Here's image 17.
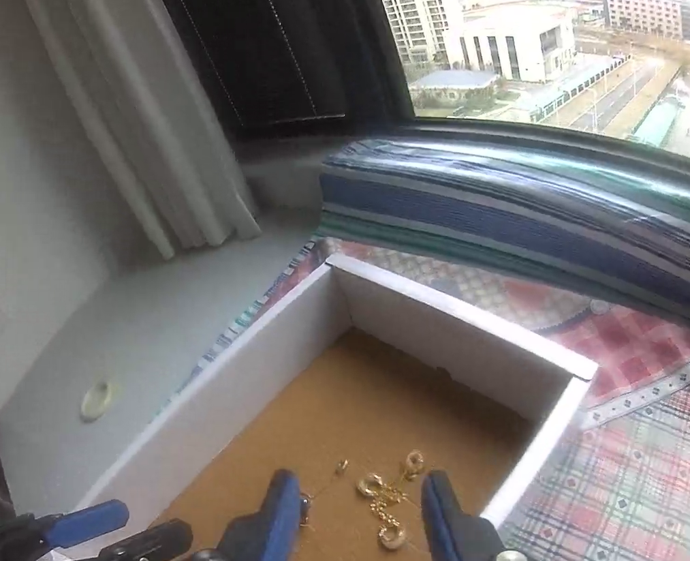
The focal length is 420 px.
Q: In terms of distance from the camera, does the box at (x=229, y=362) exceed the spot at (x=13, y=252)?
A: no
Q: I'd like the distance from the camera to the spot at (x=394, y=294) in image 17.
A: 40.9 cm
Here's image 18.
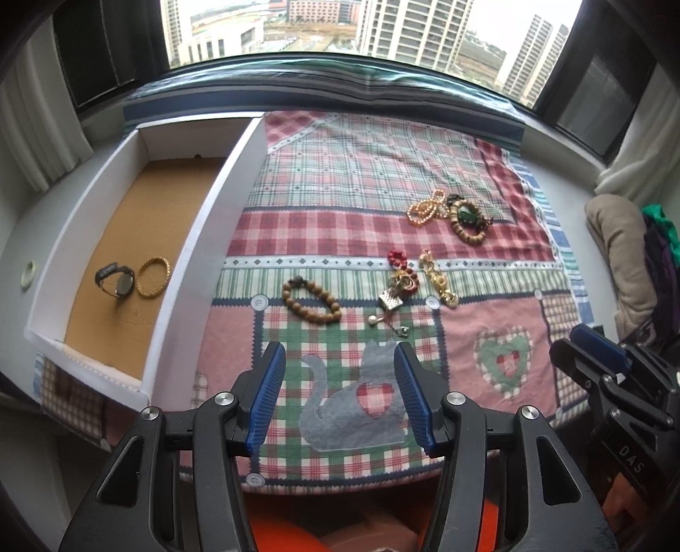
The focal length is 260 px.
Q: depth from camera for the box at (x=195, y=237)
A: 26.3 cm
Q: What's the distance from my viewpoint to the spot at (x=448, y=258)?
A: 40.2 cm
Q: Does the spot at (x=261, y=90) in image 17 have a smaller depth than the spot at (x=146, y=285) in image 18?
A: no
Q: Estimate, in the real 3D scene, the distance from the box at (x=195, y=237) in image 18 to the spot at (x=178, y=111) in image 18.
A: 54.6 cm
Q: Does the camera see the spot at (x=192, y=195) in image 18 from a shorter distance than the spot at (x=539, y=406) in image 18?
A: no
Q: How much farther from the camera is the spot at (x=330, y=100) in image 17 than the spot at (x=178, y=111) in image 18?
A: 25.8 cm
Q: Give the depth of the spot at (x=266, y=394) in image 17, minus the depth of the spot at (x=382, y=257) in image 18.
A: 6.9 cm
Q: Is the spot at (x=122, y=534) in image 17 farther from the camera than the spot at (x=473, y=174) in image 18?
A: no
